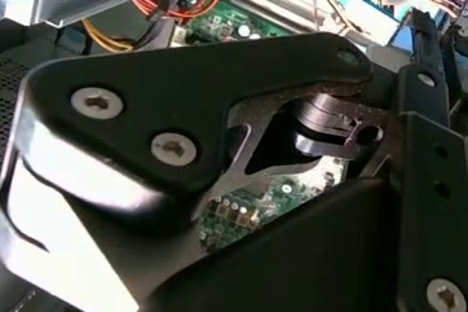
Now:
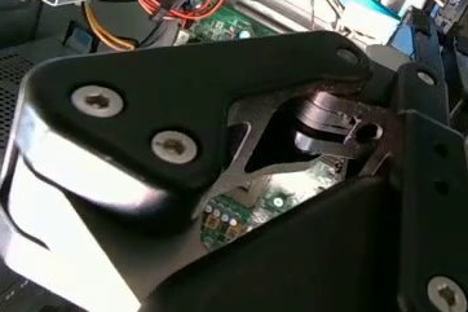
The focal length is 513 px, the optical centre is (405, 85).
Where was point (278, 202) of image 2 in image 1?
[286, 188]
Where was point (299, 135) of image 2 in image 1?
on the gripper
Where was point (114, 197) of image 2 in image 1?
on the gripper
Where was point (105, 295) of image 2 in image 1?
on the gripper
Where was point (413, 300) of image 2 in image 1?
on the gripper
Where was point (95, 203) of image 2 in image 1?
on the gripper
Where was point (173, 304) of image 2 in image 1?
on the gripper
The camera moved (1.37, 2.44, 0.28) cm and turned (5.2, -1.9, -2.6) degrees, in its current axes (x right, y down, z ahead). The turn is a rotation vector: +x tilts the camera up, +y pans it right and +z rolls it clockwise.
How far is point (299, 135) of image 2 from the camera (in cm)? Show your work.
Match in image 1: it moves with the camera, so can't triangulate
Depth ≈ 10.7 cm
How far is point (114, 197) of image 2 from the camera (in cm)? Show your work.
Match in image 1: it moves with the camera, so can't triangulate
Depth ≈ 6.5 cm
